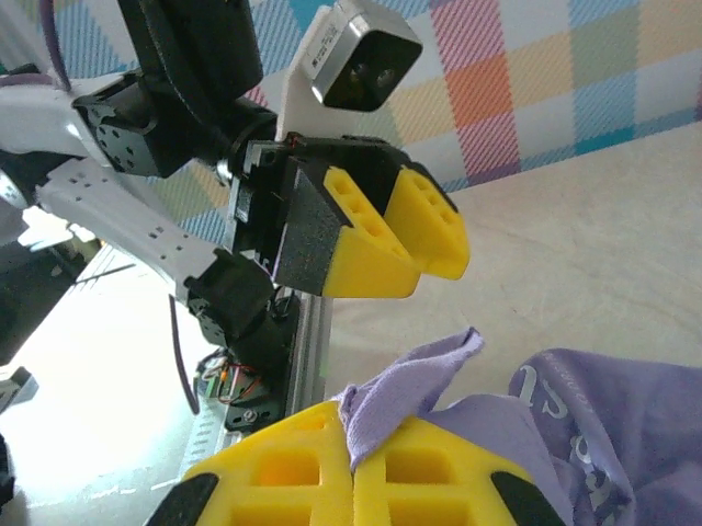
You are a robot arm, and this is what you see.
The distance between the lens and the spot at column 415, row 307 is 515mm.
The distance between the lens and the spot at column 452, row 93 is 638mm.
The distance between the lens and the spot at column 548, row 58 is 606mm.
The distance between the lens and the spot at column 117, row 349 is 680mm.
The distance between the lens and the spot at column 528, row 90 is 634mm.
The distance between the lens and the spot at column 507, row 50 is 600mm.
